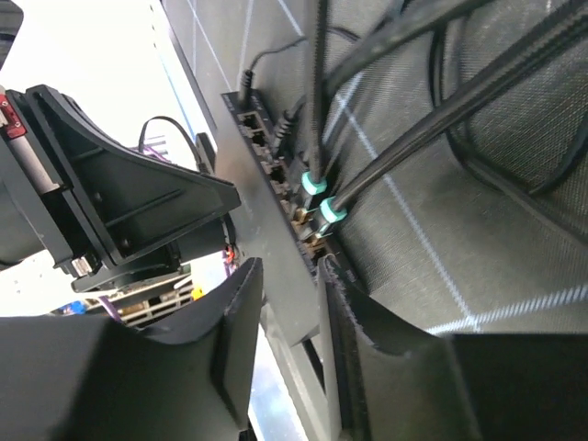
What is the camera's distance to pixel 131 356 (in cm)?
3.8

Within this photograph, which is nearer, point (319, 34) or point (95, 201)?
point (319, 34)

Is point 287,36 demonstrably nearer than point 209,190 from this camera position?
Yes

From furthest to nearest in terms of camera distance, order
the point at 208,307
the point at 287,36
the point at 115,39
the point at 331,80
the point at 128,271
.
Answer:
the point at 115,39 → the point at 128,271 → the point at 287,36 → the point at 331,80 → the point at 208,307

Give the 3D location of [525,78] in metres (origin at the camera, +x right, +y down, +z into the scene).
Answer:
(0.059, -0.036, 0.092)

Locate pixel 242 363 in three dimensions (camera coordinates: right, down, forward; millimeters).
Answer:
(-14, 36, 91)

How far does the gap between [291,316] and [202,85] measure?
256 mm

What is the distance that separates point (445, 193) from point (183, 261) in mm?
288

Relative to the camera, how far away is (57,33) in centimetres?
45.1

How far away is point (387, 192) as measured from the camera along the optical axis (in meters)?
0.155

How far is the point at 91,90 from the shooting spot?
1.795 ft

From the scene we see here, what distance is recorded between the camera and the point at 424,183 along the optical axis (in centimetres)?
13.4

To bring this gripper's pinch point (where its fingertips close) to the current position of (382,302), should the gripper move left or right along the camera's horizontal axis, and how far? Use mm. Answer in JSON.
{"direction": "right", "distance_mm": 47}

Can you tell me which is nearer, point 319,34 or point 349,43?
point 319,34

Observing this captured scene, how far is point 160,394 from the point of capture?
0.153ft

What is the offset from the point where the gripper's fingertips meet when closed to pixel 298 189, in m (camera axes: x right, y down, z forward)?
(0.004, -0.034, 0.045)

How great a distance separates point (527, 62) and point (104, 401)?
10.3cm

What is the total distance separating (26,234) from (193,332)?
6.52 inches

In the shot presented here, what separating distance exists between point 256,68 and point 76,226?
0.146 meters

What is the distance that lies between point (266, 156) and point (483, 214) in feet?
0.441

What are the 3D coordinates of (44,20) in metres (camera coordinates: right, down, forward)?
(-0.304, -0.242, 0.432)

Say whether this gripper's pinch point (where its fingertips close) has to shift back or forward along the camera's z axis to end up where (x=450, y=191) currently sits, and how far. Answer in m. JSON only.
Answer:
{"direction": "back", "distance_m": 0.025}

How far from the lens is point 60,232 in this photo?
0.581 feet

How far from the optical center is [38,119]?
176 mm

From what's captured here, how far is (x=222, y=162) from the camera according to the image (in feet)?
0.926

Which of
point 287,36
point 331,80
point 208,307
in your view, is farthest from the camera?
point 287,36

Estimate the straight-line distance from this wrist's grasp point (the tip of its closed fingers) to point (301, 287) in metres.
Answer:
0.063
